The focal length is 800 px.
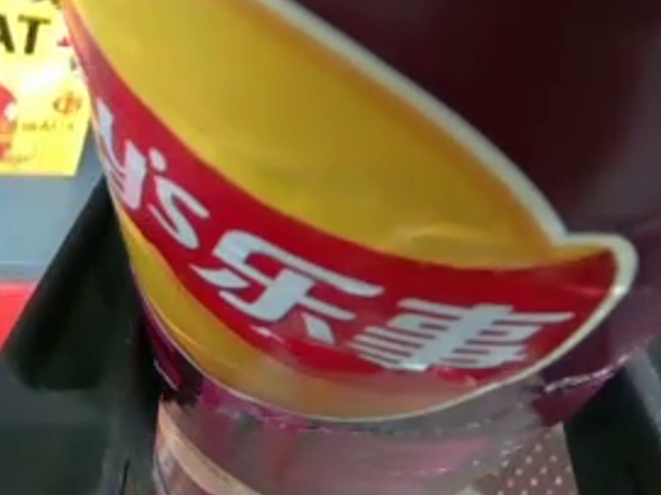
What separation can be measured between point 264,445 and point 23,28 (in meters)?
0.284

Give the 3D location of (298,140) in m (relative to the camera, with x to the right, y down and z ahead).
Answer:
(-0.002, -0.007, 0.050)

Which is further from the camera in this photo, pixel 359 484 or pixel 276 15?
pixel 359 484

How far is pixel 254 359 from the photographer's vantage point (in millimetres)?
73

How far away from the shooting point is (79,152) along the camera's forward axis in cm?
38.0

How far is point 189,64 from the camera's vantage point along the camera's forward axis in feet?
0.159

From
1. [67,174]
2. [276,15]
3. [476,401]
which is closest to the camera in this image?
[276,15]

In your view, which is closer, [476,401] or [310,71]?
[310,71]

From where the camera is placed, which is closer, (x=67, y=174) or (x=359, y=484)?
(x=359, y=484)

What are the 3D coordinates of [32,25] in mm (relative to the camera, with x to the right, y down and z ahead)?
(-124, -93, 321)

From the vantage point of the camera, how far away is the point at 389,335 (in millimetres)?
65

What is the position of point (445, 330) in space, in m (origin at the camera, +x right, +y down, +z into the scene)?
(0.009, 0.006, 0.064)

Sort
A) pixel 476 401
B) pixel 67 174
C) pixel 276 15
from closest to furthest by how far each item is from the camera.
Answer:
pixel 276 15 → pixel 476 401 → pixel 67 174

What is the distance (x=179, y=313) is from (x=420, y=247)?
0.091ft

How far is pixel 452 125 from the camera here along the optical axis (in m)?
0.047

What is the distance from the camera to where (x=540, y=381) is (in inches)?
2.93

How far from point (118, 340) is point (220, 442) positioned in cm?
1.7

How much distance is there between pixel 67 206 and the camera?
1.230 feet

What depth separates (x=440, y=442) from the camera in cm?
8.5

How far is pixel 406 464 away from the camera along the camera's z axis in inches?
3.56

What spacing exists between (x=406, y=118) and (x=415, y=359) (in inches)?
1.09
